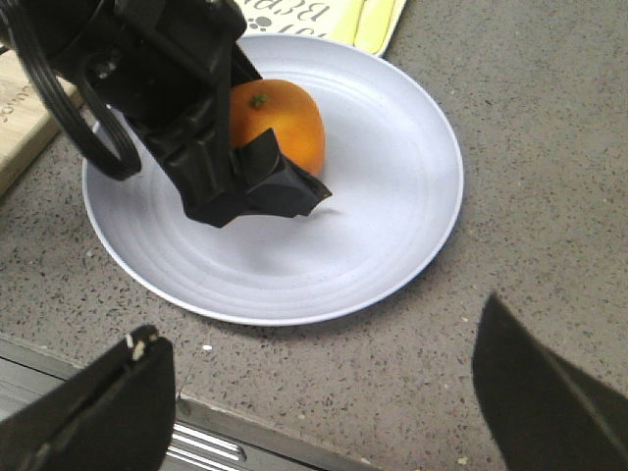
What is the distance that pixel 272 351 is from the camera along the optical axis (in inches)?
10.10

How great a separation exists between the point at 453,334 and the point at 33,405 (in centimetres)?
22.6

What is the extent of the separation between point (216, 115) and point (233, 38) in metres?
0.04

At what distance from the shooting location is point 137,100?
197mm

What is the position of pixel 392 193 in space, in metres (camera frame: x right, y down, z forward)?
(0.052, -0.020, 0.312)

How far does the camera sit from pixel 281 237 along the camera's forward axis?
295mm

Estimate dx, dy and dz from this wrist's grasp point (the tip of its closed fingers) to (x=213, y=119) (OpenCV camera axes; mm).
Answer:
(-44, -76, 87)

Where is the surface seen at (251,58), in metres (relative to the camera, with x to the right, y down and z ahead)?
(-0.043, -0.121, 0.355)

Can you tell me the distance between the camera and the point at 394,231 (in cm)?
29.4

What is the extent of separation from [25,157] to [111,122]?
6.64 inches

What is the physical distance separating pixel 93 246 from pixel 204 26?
0.15 metres

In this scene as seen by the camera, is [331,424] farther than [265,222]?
No

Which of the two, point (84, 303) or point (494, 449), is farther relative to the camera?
point (84, 303)

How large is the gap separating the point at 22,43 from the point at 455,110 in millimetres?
295

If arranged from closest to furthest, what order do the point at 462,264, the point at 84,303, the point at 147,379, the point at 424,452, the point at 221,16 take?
the point at 147,379 < the point at 221,16 < the point at 424,452 < the point at 84,303 < the point at 462,264

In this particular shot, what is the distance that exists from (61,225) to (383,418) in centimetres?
21.6

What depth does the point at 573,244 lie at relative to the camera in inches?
11.93

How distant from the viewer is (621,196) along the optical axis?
12.86 inches

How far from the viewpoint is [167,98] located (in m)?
0.20

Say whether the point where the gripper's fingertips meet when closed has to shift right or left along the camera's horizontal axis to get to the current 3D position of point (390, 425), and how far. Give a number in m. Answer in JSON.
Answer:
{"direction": "right", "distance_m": 0.036}

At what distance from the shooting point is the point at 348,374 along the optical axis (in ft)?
0.82

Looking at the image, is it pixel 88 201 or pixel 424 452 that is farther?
pixel 88 201

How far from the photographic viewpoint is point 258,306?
0.26 m

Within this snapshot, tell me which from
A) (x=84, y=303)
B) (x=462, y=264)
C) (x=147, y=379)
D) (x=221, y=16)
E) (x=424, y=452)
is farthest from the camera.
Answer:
(x=462, y=264)

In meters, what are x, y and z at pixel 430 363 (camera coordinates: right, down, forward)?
(0.063, 0.074, 0.257)

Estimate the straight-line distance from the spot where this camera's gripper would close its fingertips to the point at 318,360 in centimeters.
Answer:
14.4

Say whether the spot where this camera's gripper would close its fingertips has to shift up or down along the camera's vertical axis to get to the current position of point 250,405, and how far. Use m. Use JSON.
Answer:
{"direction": "down", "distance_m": 0.058}
